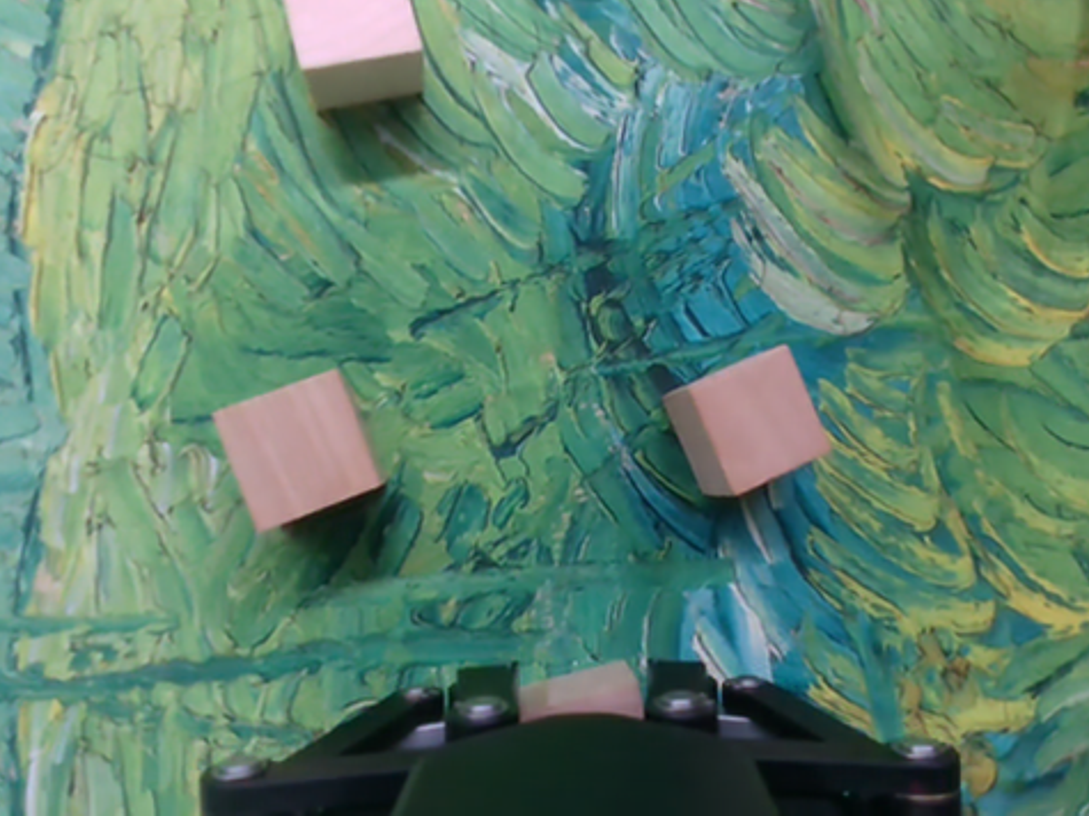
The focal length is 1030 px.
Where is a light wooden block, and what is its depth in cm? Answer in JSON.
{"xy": [356, 35], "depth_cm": 25.3}
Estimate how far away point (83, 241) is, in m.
0.268
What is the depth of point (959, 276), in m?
0.305
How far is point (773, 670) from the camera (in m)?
0.288
